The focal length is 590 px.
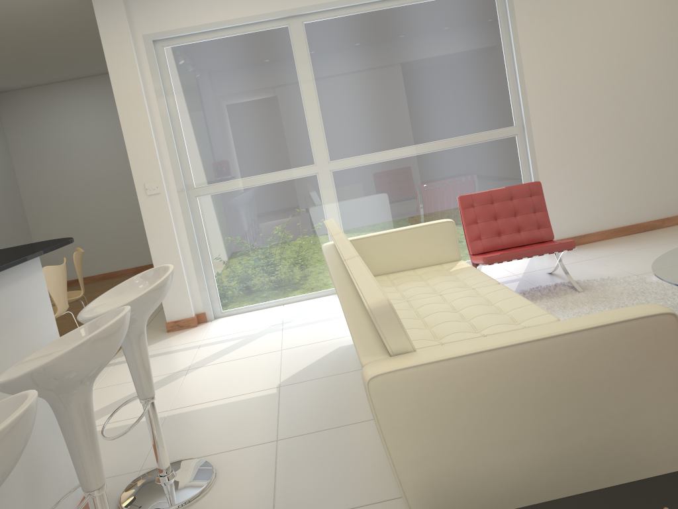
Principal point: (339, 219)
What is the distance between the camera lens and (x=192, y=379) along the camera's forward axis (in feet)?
13.5

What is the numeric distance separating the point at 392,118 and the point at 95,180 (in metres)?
5.80

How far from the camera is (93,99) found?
9.22 meters

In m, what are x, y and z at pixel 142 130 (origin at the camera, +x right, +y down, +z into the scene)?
(-1.77, -0.80, 5.28)

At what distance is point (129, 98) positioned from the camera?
5.23 metres

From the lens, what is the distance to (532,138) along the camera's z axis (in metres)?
5.67

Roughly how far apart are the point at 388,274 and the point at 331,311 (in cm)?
113

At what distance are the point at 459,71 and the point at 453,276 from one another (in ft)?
8.39

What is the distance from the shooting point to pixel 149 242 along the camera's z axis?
5391mm

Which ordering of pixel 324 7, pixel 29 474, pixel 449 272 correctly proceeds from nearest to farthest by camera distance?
pixel 29 474 < pixel 449 272 < pixel 324 7

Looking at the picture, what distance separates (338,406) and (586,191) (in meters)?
3.75

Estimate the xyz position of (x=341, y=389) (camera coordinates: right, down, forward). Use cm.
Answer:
(2, 100, 347)

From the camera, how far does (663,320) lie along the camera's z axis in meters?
1.76

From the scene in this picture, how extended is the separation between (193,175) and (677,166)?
15.6 feet

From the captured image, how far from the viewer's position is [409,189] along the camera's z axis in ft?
18.7

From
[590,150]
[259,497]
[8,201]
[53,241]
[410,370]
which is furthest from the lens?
[8,201]

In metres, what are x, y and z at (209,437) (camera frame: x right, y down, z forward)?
(-0.70, 1.18, 3.17)

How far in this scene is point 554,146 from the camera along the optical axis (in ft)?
18.7

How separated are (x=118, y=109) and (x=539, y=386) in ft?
15.0

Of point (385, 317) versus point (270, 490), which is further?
point (270, 490)

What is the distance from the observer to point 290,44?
215 inches

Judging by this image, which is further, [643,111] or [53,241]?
[643,111]

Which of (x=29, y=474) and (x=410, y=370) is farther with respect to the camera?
(x=29, y=474)
